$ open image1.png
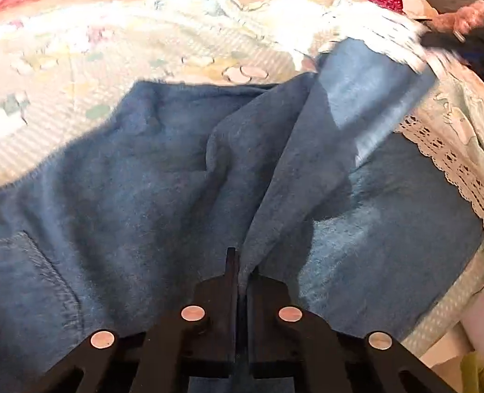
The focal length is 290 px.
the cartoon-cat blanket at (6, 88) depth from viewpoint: 205 mm.
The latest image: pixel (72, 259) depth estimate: 123 mm.
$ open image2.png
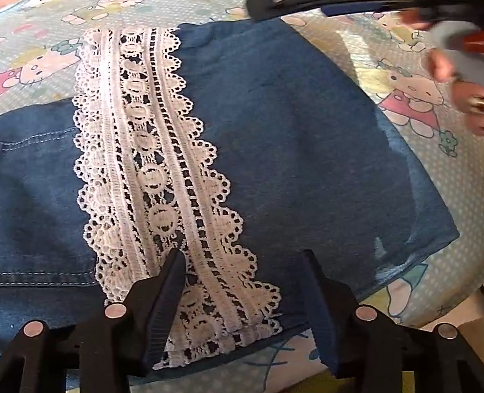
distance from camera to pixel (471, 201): 155 mm.
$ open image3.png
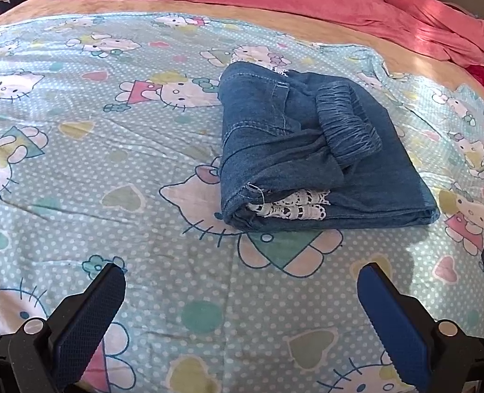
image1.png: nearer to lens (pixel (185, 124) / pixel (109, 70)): Pixel (185, 124).
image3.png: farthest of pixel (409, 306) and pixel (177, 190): Pixel (177, 190).
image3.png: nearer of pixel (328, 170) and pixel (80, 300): Pixel (80, 300).
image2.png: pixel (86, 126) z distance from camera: 142 mm.
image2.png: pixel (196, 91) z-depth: 167 mm.
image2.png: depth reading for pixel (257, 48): 202 mm.
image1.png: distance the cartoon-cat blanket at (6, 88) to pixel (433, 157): 426 mm.
